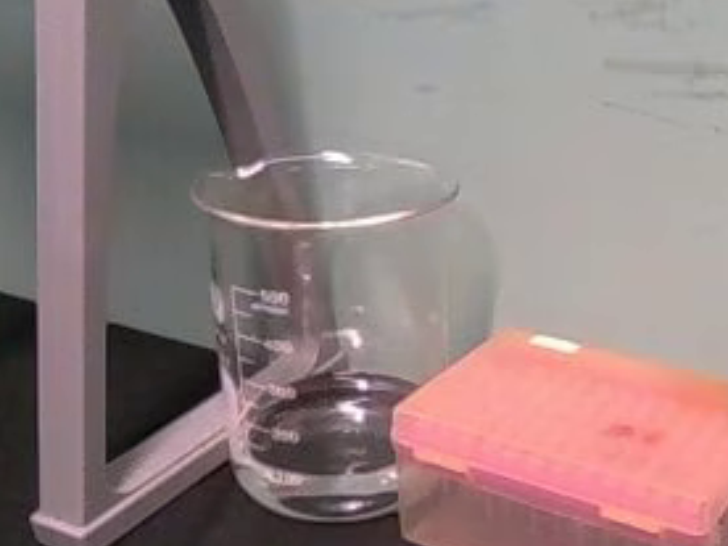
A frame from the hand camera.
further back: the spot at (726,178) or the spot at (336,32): the spot at (336,32)
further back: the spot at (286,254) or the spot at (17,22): the spot at (17,22)
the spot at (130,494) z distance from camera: 39 centimeters
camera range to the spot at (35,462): 44 centimeters
